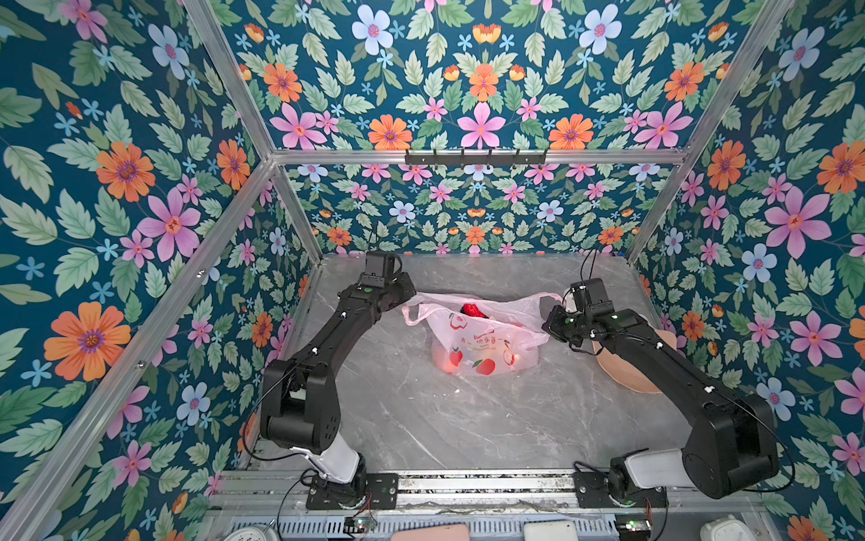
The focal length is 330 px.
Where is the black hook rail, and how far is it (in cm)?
(462, 159), 93.9 cm
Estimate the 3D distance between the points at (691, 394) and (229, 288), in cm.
97.4
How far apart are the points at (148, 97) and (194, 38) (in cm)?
20.8
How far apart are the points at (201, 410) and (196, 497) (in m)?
0.18
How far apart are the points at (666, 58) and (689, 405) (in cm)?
78.2
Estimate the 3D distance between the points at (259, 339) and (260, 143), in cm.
54.4
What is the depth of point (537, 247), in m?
1.24
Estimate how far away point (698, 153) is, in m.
0.93
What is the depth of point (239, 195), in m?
0.82
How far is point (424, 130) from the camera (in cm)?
90.5
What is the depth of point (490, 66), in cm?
78.1
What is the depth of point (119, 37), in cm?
55.2
